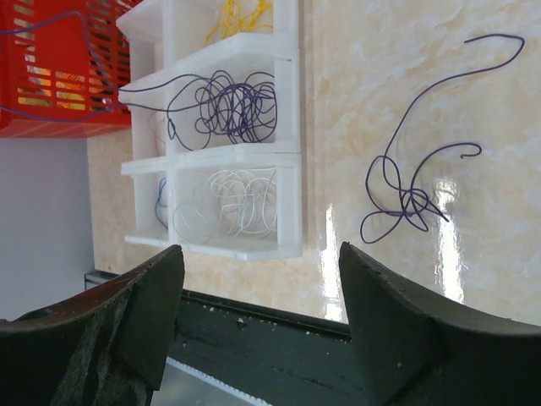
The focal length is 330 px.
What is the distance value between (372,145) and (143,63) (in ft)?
1.48

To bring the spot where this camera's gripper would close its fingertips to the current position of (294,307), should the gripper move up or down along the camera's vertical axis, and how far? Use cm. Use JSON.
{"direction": "down", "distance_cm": 11.2}

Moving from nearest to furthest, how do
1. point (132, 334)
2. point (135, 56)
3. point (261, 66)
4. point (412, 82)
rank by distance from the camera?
1. point (132, 334)
2. point (412, 82)
3. point (261, 66)
4. point (135, 56)

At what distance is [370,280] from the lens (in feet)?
0.34

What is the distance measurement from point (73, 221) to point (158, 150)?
409 mm

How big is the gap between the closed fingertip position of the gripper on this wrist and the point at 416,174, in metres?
0.24

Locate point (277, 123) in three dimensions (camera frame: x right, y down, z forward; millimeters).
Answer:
(8, -93, 375)

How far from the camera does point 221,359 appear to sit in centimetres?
51.8

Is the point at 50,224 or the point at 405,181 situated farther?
the point at 50,224

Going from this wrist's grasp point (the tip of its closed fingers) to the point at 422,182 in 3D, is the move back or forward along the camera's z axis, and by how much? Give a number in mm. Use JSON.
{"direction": "forward", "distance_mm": 174}

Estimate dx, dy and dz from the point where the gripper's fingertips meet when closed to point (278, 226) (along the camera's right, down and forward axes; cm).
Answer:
(1.3, 0.3, 23.5)

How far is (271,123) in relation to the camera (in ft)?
1.43

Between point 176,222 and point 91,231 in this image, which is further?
point 91,231

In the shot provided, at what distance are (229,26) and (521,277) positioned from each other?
45.9cm

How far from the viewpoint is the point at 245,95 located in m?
0.45

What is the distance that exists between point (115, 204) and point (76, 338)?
74.0 cm

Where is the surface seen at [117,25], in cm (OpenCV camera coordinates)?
(-24.8, -29.2, 53.2)

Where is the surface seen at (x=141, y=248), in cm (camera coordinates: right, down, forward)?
(-26.2, 8.6, 67.1)

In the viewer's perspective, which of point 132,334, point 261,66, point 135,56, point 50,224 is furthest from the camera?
point 50,224

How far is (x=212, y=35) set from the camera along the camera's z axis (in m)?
0.49

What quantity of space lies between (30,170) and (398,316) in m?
0.91

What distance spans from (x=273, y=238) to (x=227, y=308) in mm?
155

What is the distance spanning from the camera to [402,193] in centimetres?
33.6

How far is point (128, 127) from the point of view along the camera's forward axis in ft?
2.08

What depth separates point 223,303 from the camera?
0.52 m

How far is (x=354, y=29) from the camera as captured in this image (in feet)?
1.18

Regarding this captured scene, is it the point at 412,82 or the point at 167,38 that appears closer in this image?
the point at 412,82
